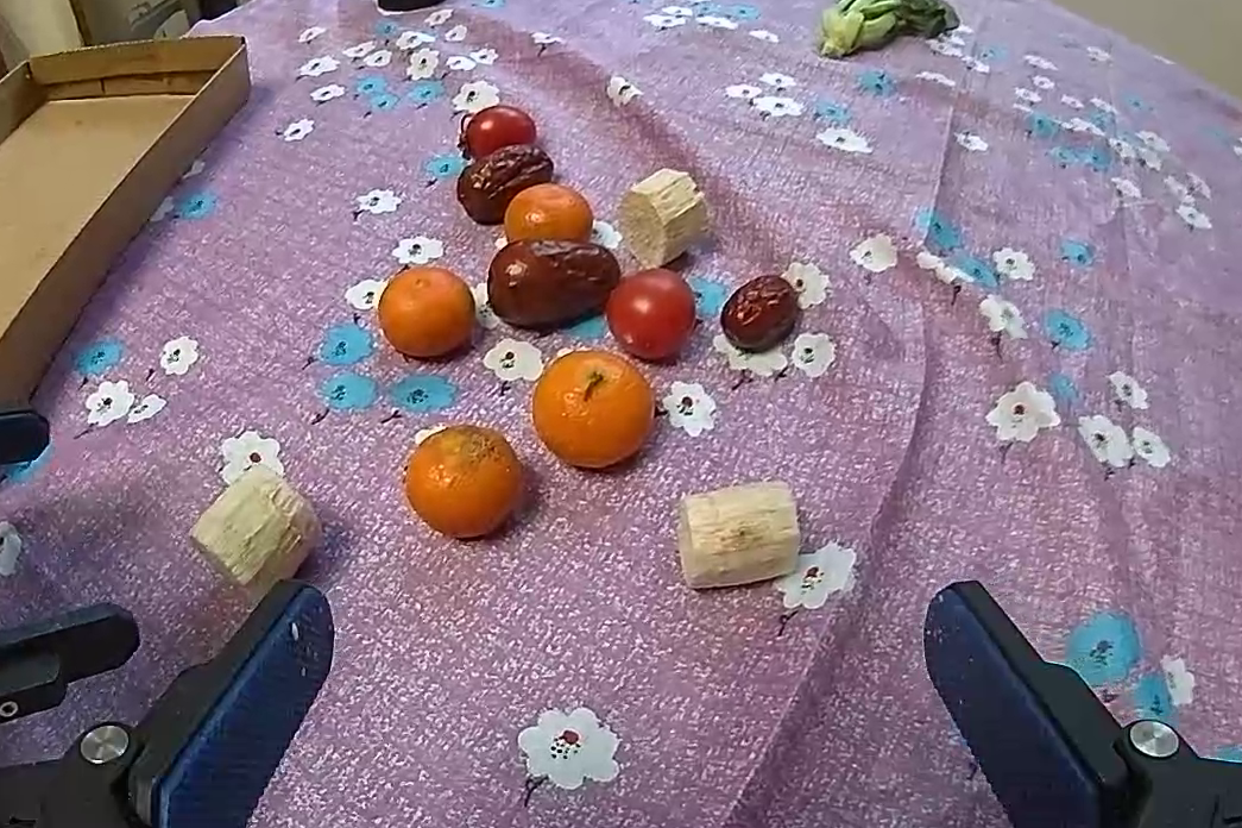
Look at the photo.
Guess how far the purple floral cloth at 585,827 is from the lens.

157 millimeters

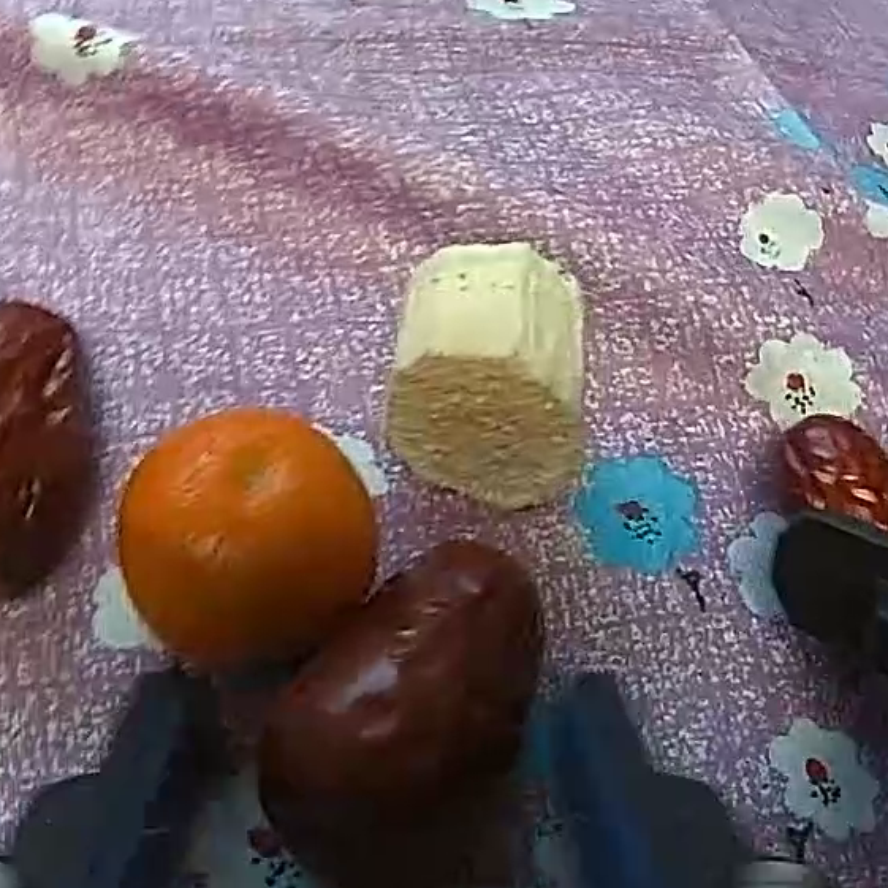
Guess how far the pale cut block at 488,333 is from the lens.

130 millimeters

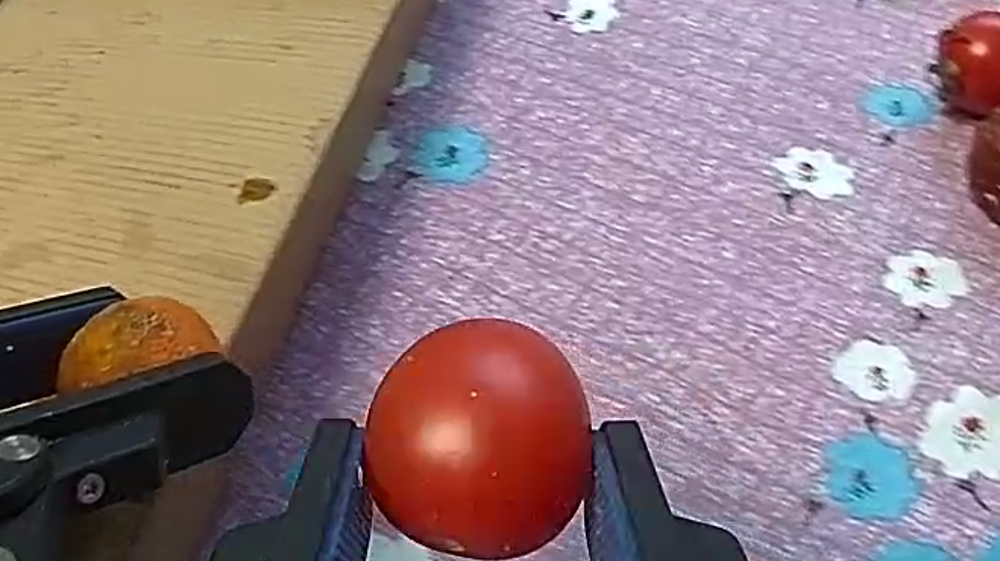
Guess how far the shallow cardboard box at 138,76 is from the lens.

309 millimeters

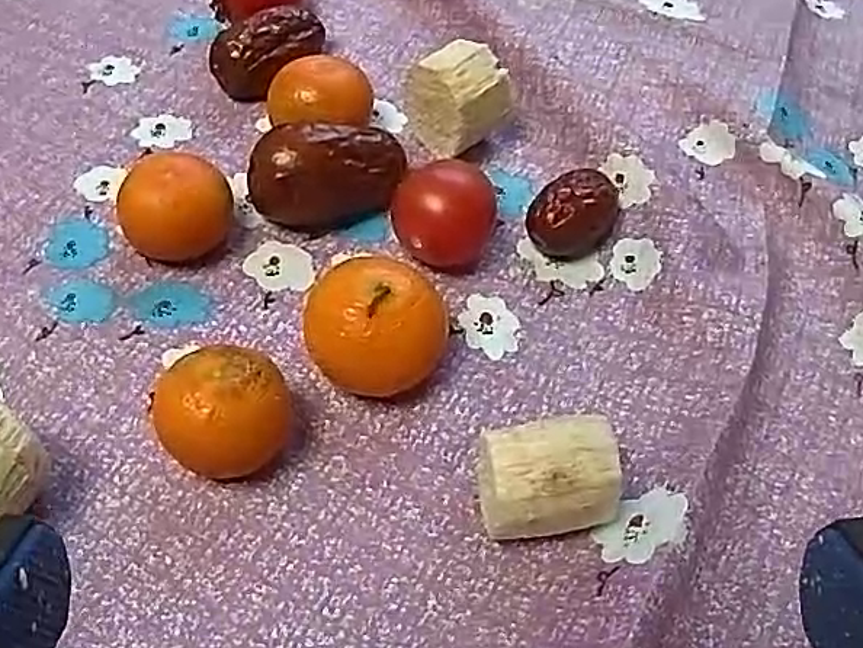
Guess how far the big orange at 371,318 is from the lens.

215 millimeters

